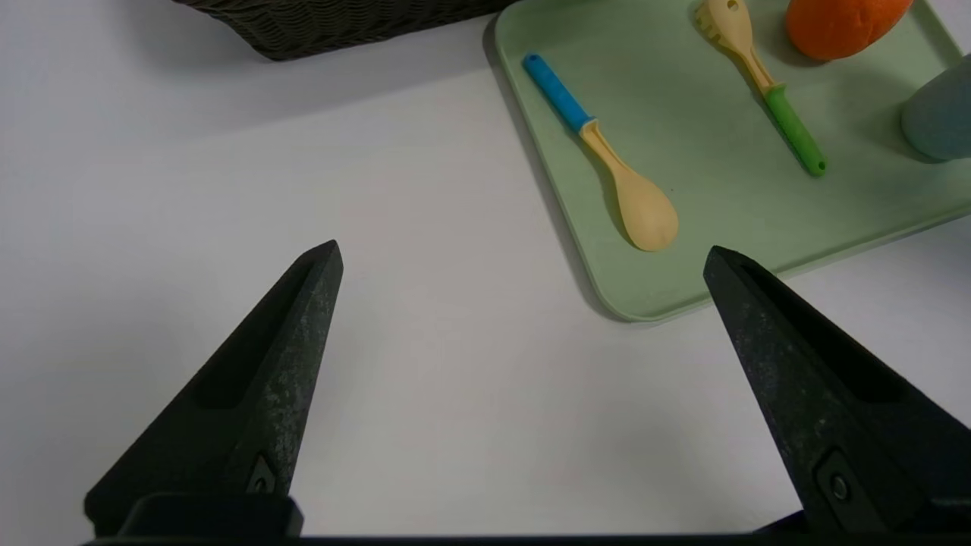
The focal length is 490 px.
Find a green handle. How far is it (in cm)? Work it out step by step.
Position in the image: (790, 123)
Edge pixels: (772, 88), (820, 176)
Span in pixels = √((820 − 772)² + (176 − 88)²) = 100 px
Actual span ≈ 7.8 cm
Distance = focal length × actual span / span in pixels = 490 × 7.8 / 100 = 38.2 cm
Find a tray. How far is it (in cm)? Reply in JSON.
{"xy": [648, 76], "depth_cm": 38.9}
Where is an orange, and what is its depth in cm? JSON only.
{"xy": [834, 27], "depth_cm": 36.2}
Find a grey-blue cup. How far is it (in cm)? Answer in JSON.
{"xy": [935, 120], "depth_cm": 36.4}
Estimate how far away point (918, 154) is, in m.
0.390
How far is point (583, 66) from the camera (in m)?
0.386
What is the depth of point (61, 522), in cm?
27.3
